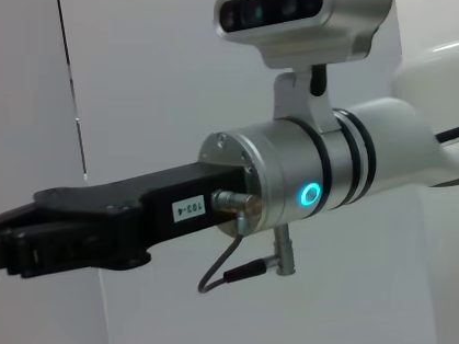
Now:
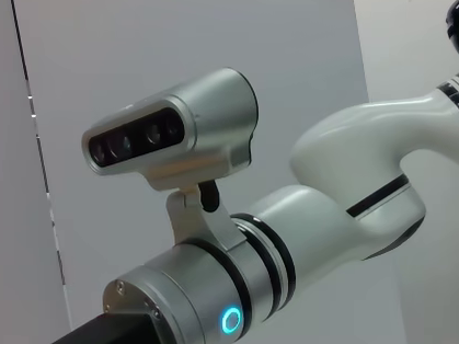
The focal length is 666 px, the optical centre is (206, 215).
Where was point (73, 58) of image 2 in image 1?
[115, 39]
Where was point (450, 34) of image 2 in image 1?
out of view
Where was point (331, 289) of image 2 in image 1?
[362, 273]
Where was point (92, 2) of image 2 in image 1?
out of view
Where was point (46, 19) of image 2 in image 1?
[89, 0]
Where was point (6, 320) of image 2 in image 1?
[44, 292]
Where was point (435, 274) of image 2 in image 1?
out of view
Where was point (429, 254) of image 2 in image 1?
out of view
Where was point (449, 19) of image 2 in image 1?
out of view
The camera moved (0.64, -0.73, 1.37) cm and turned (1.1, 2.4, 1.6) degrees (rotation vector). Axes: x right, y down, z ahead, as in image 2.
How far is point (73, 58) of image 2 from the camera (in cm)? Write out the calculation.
Same point in image 1: (115, 39)
Lens distortion: small
With the camera's turn undone = (115, 39) rotated by (-1.1, -2.4, -1.6) degrees = (82, 54)
Parallax in x = 82 - 73 = 9 px, too small to triangulate
Estimated depth ≈ 80.4 cm
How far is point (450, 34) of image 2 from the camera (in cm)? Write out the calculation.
Same point in image 1: out of view, so can't triangulate
Estimated depth ≈ 198.5 cm
